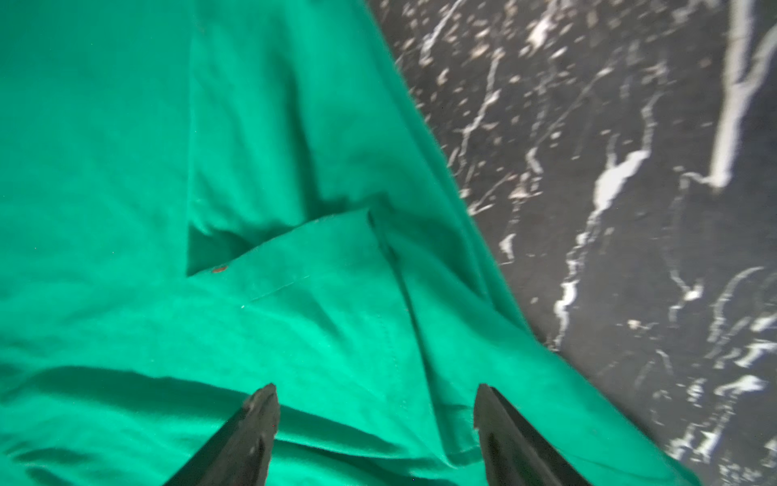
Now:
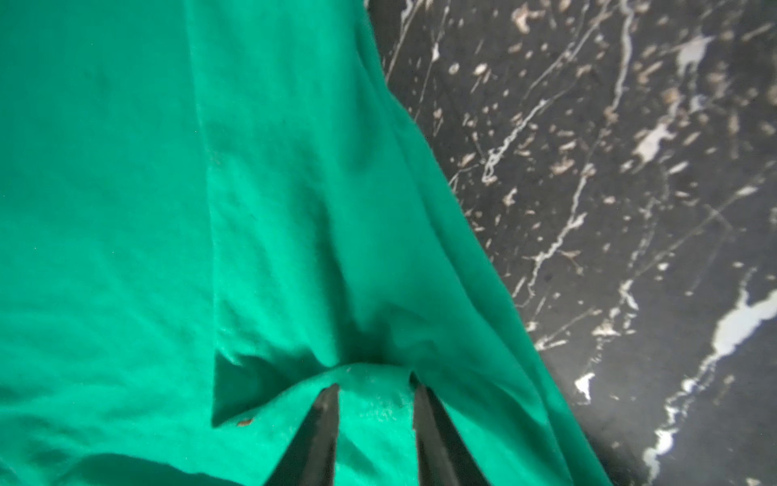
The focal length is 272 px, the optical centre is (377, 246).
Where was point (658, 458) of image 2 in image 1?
[566, 309]
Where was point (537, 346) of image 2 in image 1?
[469, 211]
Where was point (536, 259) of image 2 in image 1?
[464, 131]
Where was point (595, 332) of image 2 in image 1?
[511, 196]
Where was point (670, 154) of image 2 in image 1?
[553, 41]
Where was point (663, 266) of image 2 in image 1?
[556, 135]
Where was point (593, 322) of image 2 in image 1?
[510, 187]
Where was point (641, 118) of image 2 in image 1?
[531, 12]
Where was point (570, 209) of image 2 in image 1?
[486, 87]
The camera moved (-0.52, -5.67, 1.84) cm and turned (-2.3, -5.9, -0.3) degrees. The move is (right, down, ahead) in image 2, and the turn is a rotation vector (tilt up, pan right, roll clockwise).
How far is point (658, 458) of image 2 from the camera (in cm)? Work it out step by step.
In image 1: (566, 309)
Lens distortion: small, but non-square pixels can throw off triangulation
Depth by eye ~ 11.3 cm
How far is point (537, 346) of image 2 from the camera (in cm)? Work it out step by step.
In image 1: (469, 211)
Lens distortion: small
Corrected for the turn = (469, 211) rotated by (2.3, 5.9, 0.3) degrees = (502, 199)
Shift in y = 199 - 346 = -147 px
Pixels from centre = 199 - 246 = -47 px
Depth = (focal length * move down - pixels from centre * move ahead) / shift = (272 * (-5.67) - (-47) * 1.84) / (-147) = (-1542.24 - (-86.48)) / (-147) = -1455.76 / (-147) = 9.9 cm
